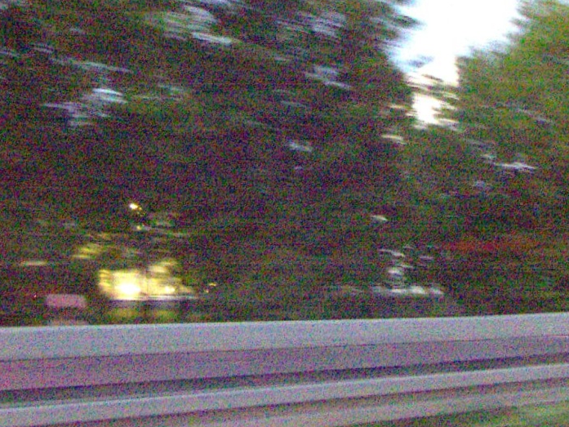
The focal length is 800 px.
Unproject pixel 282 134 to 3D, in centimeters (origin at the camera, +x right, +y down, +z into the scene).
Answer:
(-5, -179, 1923)

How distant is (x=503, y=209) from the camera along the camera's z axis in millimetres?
24475

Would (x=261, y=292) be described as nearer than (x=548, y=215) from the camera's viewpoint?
Yes

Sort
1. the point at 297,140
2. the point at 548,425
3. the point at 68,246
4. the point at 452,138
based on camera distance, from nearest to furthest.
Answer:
the point at 548,425, the point at 68,246, the point at 297,140, the point at 452,138

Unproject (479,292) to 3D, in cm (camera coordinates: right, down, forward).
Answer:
(625, 246, 2585)

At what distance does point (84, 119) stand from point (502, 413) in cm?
1320

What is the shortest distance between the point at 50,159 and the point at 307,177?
603 cm

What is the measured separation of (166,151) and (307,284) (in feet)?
15.2

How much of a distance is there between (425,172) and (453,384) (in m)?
20.2

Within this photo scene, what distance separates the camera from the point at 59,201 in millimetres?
17285

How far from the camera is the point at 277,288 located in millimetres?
19270

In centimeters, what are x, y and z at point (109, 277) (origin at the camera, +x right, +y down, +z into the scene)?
(-837, 297, 3808)

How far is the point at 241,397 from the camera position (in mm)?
5339

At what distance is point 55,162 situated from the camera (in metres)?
17.4

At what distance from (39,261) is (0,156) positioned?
7.54ft

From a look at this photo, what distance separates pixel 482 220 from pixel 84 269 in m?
13.7

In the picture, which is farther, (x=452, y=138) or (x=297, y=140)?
(x=452, y=138)

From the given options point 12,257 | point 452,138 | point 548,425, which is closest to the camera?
point 548,425

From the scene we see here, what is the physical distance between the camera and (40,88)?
16.8 meters

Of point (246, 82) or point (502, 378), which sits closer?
point (502, 378)

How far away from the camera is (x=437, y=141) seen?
1018 inches

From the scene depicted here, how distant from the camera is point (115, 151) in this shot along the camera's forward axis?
1798 centimetres

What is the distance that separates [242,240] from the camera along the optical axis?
20.0 m
